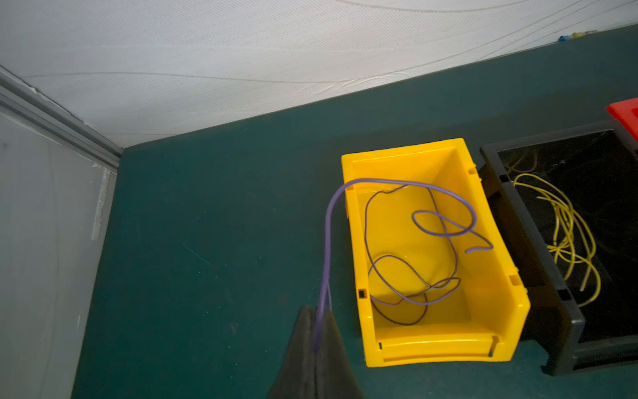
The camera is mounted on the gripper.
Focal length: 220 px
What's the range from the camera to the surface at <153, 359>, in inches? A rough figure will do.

The surface at <153, 359> sits about 10 inches away.

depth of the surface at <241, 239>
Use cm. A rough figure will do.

Around 29 centimeters.

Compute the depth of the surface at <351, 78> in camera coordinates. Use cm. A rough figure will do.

I'd say 36 centimeters.

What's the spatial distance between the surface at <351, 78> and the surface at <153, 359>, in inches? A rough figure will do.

That's roughly 17 inches.

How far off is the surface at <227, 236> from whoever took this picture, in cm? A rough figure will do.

Approximately 30 centimeters.

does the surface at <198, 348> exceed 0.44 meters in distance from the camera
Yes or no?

No

